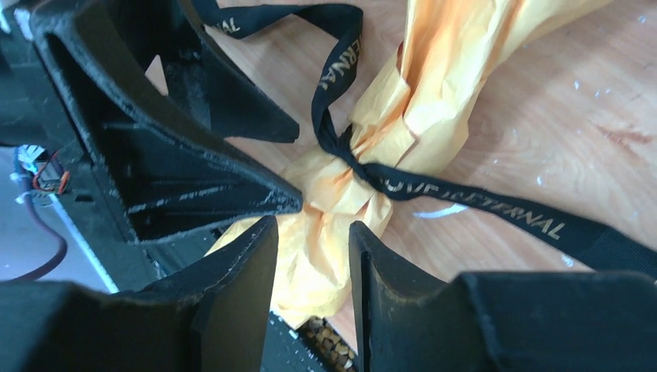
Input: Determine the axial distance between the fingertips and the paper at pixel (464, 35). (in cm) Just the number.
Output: 5.3
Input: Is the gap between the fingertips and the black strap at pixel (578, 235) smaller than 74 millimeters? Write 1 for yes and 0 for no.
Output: 0
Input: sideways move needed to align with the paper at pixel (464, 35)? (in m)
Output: right by 0.063
